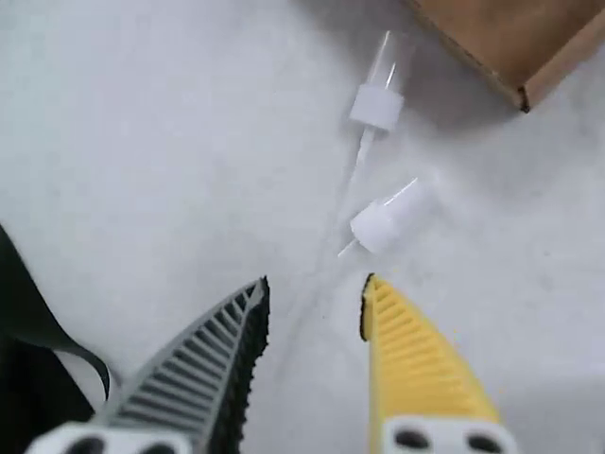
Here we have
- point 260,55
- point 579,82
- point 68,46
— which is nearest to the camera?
point 579,82

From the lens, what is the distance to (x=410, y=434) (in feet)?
0.25

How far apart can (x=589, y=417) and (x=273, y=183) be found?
0.615 ft

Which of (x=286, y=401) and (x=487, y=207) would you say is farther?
(x=286, y=401)

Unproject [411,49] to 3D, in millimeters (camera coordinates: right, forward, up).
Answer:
(51, 201, 84)

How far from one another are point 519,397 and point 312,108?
0.569ft

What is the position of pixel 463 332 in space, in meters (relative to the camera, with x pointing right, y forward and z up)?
(0.077, 0.206, -0.050)

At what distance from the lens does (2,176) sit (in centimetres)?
35.3

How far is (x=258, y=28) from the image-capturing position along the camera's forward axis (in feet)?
0.77

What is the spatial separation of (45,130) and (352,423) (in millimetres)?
296

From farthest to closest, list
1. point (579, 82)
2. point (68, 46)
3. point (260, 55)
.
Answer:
1. point (68, 46)
2. point (260, 55)
3. point (579, 82)

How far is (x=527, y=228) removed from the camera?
0.620 ft

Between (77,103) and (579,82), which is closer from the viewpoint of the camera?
(579,82)

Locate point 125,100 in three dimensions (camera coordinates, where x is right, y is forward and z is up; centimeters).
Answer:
(-11.7, 28.2, 8.4)

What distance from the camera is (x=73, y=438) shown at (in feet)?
0.24

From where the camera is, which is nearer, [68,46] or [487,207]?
[487,207]

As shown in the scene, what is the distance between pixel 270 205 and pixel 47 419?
0.27 metres

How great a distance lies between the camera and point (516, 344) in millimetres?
197

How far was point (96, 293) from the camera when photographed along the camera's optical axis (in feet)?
1.05

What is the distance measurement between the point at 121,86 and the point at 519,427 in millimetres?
300

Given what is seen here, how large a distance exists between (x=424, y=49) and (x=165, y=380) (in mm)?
180

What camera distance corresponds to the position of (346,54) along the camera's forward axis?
0.705 ft

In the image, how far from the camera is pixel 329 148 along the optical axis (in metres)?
0.23
